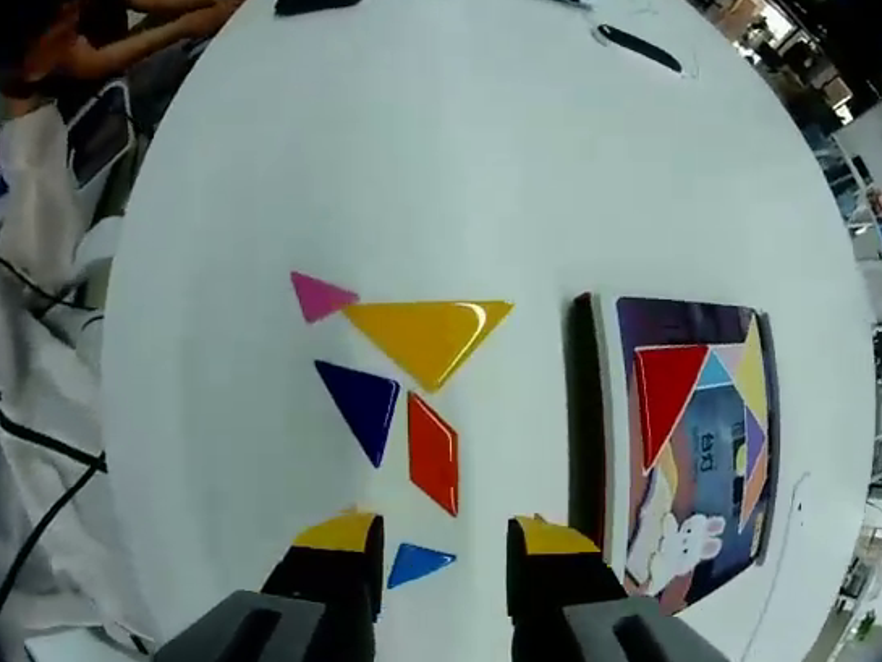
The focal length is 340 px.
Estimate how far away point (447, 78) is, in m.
0.18
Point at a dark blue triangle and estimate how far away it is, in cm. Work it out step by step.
Pixel: (364, 397)
Edges: (344, 415), (396, 383)
Size in the image = √((396 − 344)² + (415 − 383)²) = 61 px
Actual size ≈ 2.9 cm
Depth = focal length × actual size ÷ size in the image = 340 × 2.9 ÷ 61 = 16.2 cm
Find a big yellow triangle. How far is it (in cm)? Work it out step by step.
Pixel: (429, 337)
Edges: (428, 301), (428, 390)
Size in the image = 390 − 301 = 89 px
Actual size ≈ 4.2 cm
Depth = focal length × actual size ÷ size in the image = 340 × 4.2 ÷ 89 = 16.0 cm
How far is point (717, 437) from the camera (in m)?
0.15
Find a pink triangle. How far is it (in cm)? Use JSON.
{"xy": [321, 300], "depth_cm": 15.6}
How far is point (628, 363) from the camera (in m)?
0.14
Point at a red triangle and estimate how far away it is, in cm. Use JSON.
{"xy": [667, 369], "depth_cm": 14.9}
